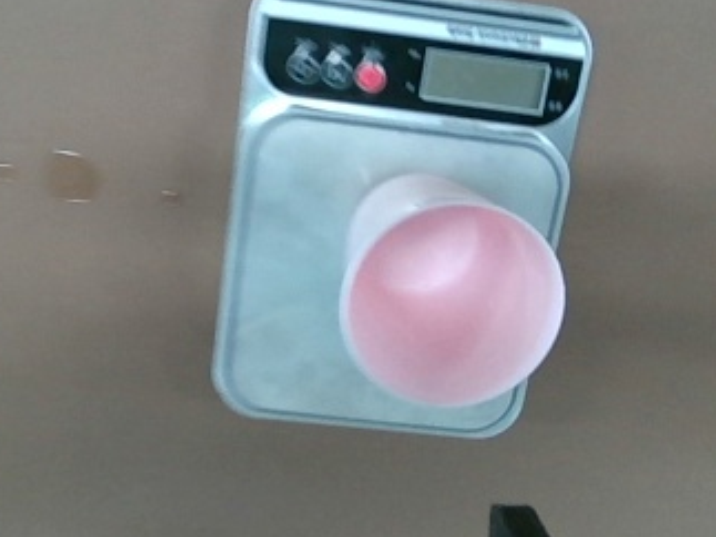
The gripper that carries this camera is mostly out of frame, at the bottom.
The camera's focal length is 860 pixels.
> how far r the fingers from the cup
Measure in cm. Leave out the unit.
21.4
